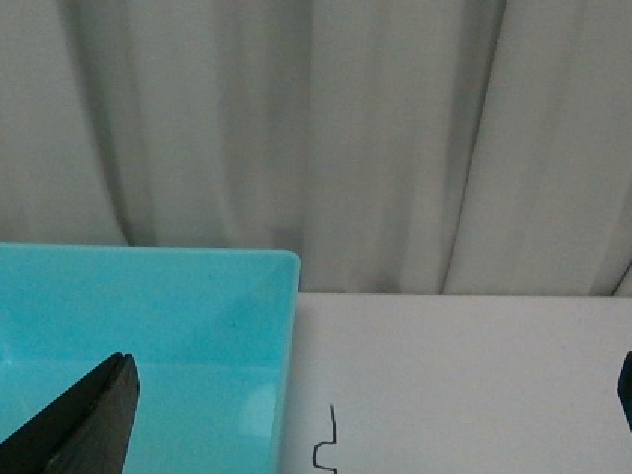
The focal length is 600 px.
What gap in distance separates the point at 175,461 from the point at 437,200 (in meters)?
0.273

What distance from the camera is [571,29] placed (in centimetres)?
38.9

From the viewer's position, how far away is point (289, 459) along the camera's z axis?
0.389 metres

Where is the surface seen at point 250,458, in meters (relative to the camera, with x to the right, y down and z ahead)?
(-0.042, 0.143, 0.388)

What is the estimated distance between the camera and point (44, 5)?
1.282 feet

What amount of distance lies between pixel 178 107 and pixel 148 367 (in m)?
0.195

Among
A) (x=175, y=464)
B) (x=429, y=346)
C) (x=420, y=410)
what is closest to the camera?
(x=175, y=464)

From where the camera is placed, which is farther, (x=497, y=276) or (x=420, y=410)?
(x=497, y=276)

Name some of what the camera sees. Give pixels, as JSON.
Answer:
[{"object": "turquoise box", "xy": [142, 355]}]

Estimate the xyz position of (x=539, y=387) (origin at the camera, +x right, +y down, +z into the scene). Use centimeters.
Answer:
(16.7, 11.2, 44.9)

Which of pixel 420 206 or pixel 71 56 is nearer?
pixel 71 56

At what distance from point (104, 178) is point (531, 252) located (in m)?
0.356

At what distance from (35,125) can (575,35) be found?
1.264 feet

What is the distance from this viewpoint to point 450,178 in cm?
47.4

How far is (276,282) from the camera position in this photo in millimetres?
419

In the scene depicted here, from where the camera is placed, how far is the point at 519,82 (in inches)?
16.19

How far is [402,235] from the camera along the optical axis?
505mm

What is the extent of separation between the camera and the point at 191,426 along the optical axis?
0.408m
